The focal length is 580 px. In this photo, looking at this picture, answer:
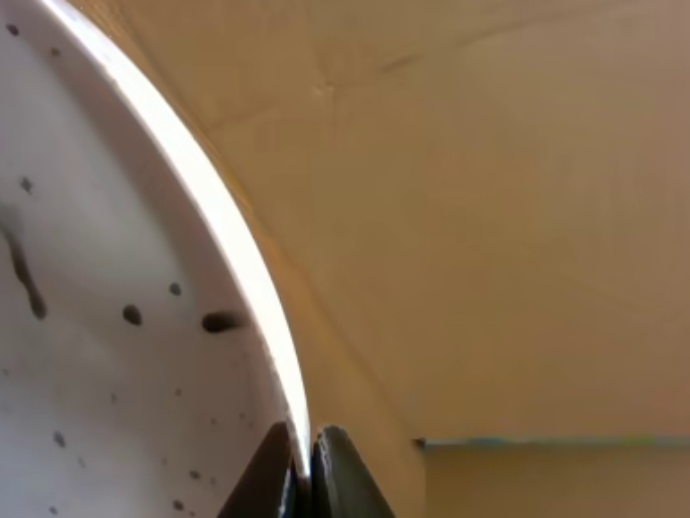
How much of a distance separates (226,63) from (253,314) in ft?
1.406

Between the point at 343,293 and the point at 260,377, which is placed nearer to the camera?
the point at 260,377

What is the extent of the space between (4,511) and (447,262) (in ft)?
1.739

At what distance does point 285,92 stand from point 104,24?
15.2cm

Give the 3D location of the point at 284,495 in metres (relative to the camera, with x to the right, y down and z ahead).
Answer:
(-0.007, 0.028, 0.070)

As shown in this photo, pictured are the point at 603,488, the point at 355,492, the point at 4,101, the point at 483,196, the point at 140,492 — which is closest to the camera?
the point at 355,492

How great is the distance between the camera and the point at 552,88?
45.7 centimetres

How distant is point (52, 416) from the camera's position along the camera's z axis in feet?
0.368

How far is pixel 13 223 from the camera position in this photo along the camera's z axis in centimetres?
10.0

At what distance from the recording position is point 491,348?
0.712 m

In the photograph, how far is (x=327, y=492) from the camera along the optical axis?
0.071m

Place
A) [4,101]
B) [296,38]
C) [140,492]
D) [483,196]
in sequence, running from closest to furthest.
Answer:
[4,101] → [140,492] → [296,38] → [483,196]

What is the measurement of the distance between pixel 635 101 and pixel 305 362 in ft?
1.292

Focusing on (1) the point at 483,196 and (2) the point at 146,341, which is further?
(1) the point at 483,196

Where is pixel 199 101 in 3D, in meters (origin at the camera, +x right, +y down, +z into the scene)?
(-0.130, -0.141, 0.509)

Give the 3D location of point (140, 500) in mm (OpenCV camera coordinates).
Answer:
(-40, 48, 113)

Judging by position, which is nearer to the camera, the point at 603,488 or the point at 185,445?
the point at 185,445

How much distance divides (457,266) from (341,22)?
0.286 meters

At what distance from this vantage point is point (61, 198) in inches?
3.76

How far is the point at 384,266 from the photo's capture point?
634 millimetres

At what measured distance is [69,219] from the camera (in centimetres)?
9.7

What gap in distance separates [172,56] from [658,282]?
0.504 m

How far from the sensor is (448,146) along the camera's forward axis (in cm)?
51.1
